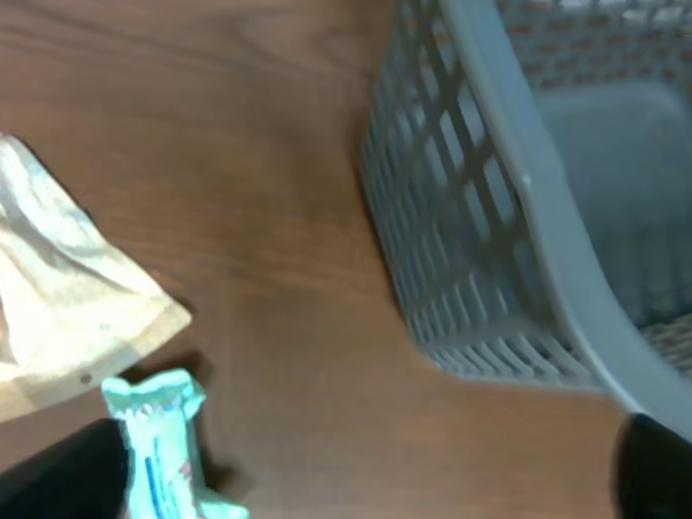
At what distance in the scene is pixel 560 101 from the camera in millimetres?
493

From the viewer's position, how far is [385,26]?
518 millimetres

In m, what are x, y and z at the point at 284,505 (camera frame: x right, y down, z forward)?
(-0.045, 0.179, 0.368)

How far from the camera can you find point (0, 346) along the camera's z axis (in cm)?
31.8

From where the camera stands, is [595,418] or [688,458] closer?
[688,458]

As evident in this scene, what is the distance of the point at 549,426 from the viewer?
16.83 inches

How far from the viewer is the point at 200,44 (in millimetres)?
467

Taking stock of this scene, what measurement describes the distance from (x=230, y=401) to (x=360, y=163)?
9.09 inches

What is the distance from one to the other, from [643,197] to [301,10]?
37.6 centimetres

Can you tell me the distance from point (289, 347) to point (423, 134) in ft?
0.671

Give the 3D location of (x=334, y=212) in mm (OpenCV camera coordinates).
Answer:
(-10, -41, 445)

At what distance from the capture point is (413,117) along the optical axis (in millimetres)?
283

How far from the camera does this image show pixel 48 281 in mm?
344

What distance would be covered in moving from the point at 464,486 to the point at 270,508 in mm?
151

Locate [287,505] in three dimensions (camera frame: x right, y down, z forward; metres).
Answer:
(-0.043, 0.179, 0.368)

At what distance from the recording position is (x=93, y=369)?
1.114 ft

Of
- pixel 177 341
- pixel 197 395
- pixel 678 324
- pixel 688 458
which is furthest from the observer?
pixel 678 324

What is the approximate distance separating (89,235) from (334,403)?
228 mm

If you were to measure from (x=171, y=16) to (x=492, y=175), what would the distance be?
388 millimetres

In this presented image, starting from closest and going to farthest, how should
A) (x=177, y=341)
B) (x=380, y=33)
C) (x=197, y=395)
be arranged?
1. (x=197, y=395)
2. (x=177, y=341)
3. (x=380, y=33)

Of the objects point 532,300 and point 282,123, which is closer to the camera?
point 532,300

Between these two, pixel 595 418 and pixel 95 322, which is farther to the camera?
pixel 595 418

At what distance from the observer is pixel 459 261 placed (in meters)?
0.262
